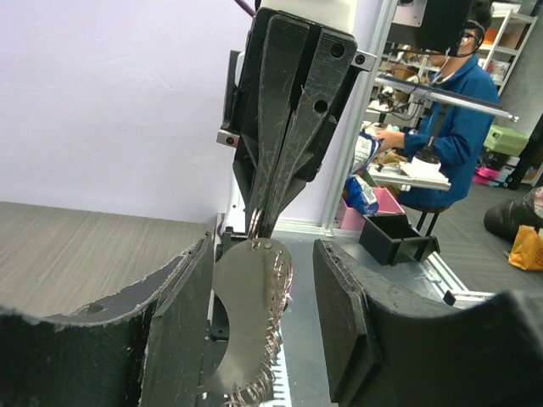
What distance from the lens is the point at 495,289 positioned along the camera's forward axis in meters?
2.187

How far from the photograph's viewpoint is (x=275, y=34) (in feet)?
0.578

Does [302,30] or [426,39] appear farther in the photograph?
[426,39]

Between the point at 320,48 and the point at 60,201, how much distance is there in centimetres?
83.3

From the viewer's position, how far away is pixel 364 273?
10.0 centimetres

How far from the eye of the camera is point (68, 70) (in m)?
0.683

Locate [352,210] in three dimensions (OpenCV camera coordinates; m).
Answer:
(0.214, 0.014, 0.888)

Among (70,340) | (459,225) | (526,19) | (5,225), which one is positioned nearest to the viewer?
(70,340)

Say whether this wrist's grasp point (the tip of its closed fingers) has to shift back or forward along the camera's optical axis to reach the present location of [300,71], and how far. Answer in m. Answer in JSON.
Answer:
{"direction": "forward", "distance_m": 0.037}

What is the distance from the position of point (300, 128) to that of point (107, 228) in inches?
26.88

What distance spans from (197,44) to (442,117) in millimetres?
994

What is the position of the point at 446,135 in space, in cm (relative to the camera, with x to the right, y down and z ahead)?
(69.1, -27.8, 130.9)

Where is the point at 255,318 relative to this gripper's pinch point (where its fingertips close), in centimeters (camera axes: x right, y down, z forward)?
(-0.5, 4.1, 2.5)

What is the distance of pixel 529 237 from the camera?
8.071 ft

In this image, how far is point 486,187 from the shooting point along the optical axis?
163.32 inches

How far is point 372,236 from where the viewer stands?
0.812 metres

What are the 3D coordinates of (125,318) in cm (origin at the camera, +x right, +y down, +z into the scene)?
(-2.8, 2.1, 6.2)

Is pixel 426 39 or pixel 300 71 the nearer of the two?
pixel 300 71

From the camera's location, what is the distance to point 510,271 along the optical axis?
242.4 cm

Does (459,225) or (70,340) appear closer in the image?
(70,340)

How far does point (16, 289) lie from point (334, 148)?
27.42 inches

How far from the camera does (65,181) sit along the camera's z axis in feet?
2.582

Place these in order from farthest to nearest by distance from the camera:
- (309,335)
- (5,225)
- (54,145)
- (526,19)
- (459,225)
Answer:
1. (526,19)
2. (459,225)
3. (54,145)
4. (5,225)
5. (309,335)

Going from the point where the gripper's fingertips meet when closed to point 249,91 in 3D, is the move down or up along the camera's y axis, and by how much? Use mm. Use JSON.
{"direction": "up", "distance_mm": 90}

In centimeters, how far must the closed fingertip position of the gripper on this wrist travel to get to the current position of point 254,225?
2.4

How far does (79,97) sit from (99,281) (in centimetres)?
39.9

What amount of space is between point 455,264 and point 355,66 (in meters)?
2.569
